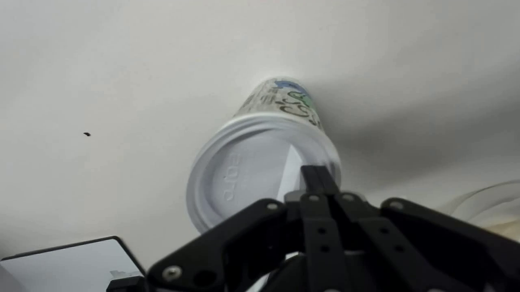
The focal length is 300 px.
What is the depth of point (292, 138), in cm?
17.3
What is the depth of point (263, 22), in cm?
25.1
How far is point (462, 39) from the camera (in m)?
0.242
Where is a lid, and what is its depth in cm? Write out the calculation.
Position in the image: (250, 159)
Endpoints: (187, 186), (328, 137)
Span in pixels = sqrt((328 - 187)**2 + (186 - 137)**2) = 149 px
Actual span ~ 8.6 cm
Depth = focal length * actual span / span in pixels = 300 * 8.6 / 149 = 17.3 cm
